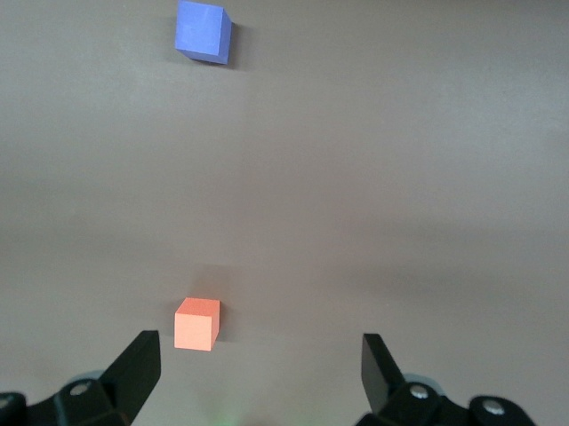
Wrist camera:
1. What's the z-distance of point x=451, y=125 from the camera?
52.6 cm
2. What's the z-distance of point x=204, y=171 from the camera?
55.1 cm
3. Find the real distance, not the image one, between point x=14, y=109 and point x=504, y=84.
75.4 cm
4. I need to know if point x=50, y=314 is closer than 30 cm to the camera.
no
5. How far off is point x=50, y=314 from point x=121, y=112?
38.9 cm
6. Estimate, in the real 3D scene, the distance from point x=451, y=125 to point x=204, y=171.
39.2 cm
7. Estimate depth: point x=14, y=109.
53.5 cm
